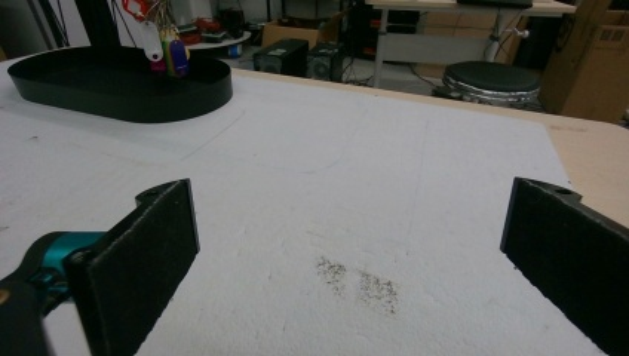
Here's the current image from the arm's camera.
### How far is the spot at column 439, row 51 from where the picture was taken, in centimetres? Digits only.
172.7

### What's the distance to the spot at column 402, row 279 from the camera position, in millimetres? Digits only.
191

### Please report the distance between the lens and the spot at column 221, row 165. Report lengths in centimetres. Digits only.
28.6

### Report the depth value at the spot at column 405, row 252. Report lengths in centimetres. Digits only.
20.8

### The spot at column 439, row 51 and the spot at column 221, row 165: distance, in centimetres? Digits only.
176.1

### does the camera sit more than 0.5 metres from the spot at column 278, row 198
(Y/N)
N

